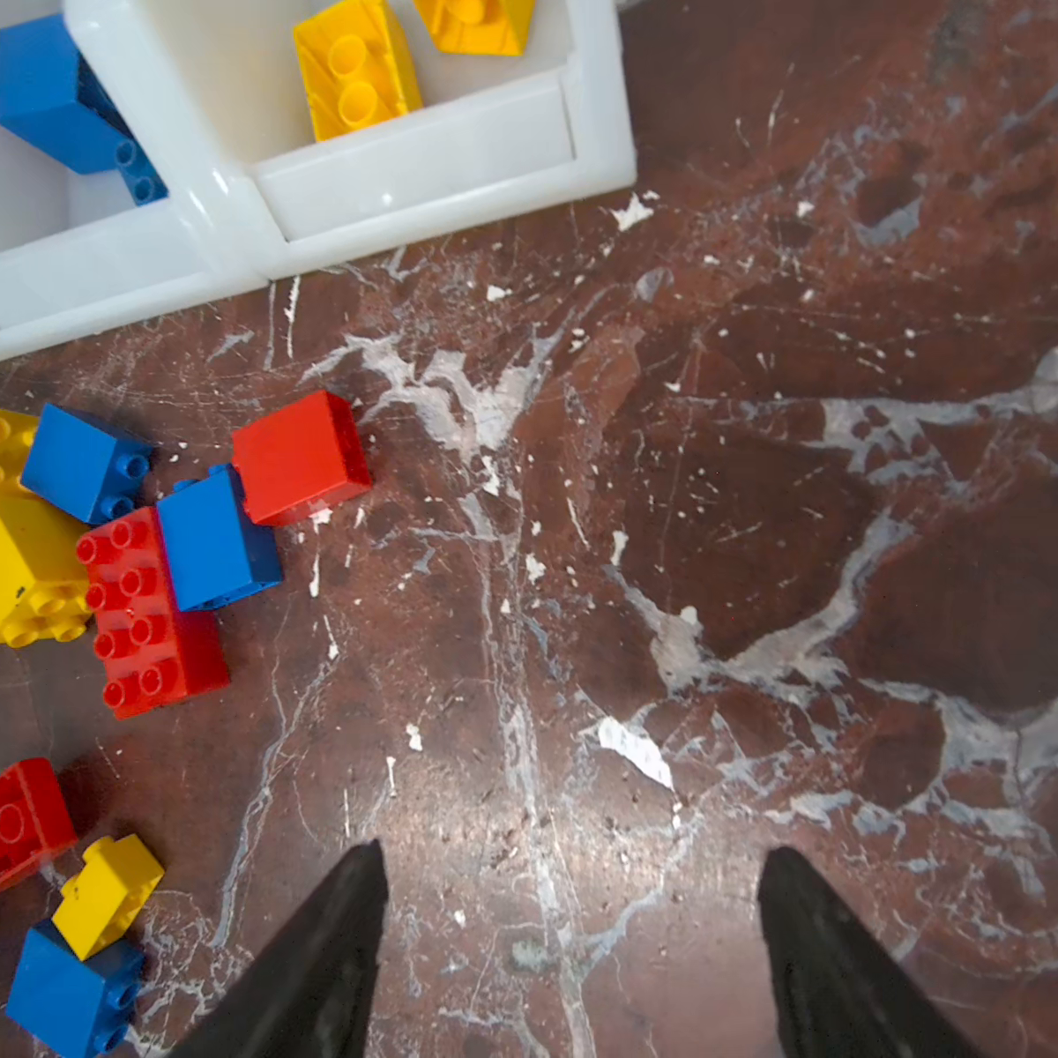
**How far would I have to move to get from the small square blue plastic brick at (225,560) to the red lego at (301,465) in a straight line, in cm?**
Roughly 4.1 cm.

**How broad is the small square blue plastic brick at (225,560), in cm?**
Roughly 3.5 cm.

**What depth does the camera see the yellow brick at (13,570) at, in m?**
Roughly 0.206 m.

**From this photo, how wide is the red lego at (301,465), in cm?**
Roughly 4.2 cm.

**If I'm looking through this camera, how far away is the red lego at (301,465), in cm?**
Roughly 19.8 cm.

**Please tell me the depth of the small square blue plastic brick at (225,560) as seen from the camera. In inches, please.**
Roughly 8.0 in.

